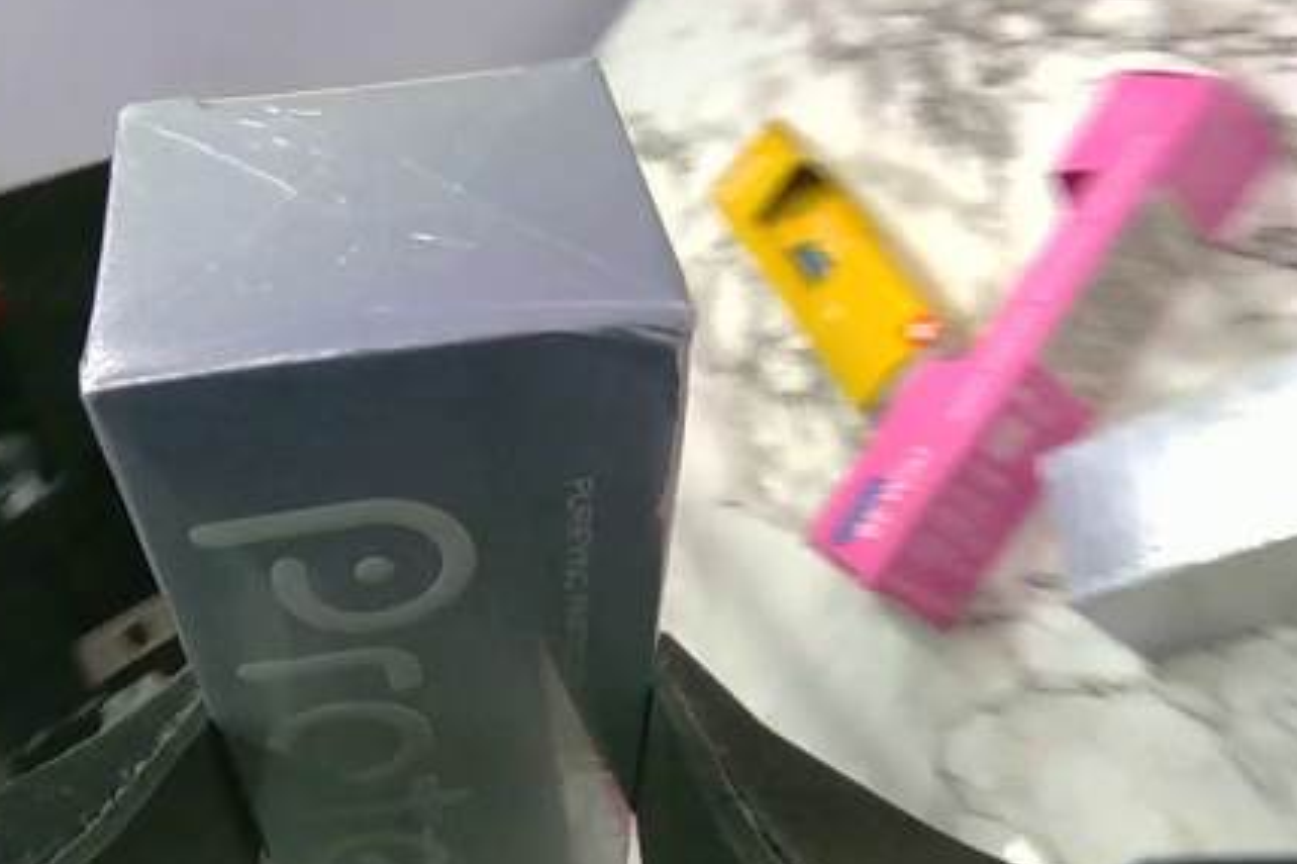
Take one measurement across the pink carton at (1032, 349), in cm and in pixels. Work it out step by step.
True size ≈ 15.8 cm
Endpoints: (871, 586), (1219, 78)
Size in the image = √((1219 − 871)² + (586 − 78)²) = 616 px
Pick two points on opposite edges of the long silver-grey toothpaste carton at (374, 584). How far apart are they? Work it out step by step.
True size ≈ 4.2 cm
Endpoints: (174, 605), (665, 556)
Size in the image = √((665 − 174)² + (605 − 556)²) = 493 px
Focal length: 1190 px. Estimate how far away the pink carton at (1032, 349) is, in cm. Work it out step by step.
Depth = focal length × true size ÷ size in the image = 1190 × 15.8 ÷ 616 = 30.5 cm
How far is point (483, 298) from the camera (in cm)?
8.4
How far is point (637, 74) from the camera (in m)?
0.653
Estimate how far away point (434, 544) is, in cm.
9.7
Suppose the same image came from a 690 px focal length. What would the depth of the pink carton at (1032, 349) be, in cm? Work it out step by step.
Depth = focal length × true size ÷ size in the image = 690 × 15.8 ÷ 616 = 17.7 cm
